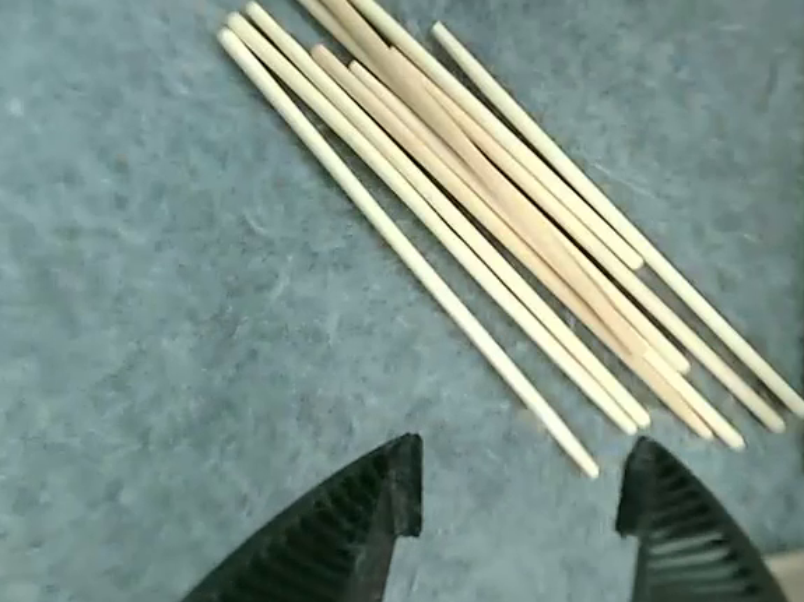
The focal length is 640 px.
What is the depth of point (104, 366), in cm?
22.2
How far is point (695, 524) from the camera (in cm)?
9.6
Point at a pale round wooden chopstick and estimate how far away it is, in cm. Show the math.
Position in the image: (238, 49)
Edge pixels: (220, 30), (596, 475)
Size in pixels = sqrt((596 - 220)^2 + (475 - 30)^2) = 583 px
Real size ≈ 21.7 cm
Distance from the camera = focal length * real size / size in pixels = 640 * 21.7 / 583 = 23.8 cm
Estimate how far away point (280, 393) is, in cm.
23.5
